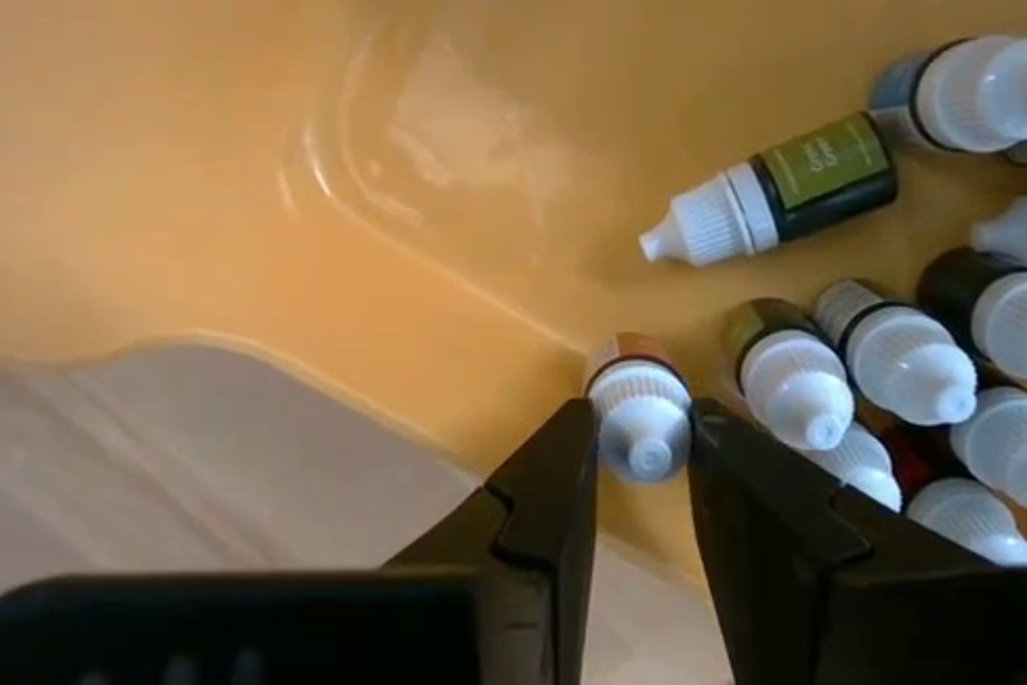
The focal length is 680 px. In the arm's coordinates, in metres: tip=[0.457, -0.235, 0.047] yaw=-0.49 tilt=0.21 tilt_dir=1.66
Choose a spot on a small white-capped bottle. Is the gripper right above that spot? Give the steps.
Small white-capped bottle: pixel (639, 417)
Going straight down, the gripper lands at: (647, 424)
Error right in the picture ~ -0.001 m
Error up in the picture ~ 0.003 m
Picture right, in the arm's axes = (cos(yaw), sin(yaw)) = (cos(-0.49), sin(-0.49)) = (0.882, -0.471)
Picture up, in the arm's axes = (-sin(yaw), cos(yaw)) = (0.471, 0.882)
Move = error right * picture right + error up * picture up = -0.001 * (0.882, -0.471) + 0.003 * (0.471, 0.882) = (0.001, 0.003) m
New position = tip + move = (0.457, -0.235) + (0.001, 0.003) = (0.458, -0.232) m
Length of the move = sqrt(0.001**2 + 0.003**2) = 0.003 m
Lined up (within 0.02 m)? 0.003 < 0.02, so yes
